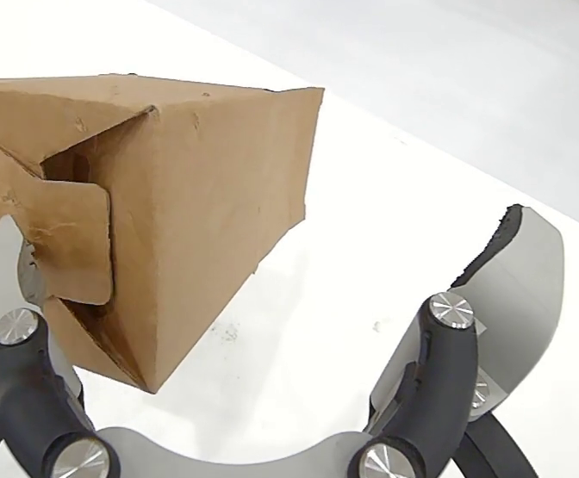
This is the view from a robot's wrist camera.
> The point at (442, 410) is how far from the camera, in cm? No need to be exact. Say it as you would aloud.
seven centimetres
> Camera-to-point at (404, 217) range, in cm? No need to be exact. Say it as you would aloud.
forty-five centimetres
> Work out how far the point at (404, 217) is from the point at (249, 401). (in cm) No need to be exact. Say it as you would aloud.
twenty-four centimetres
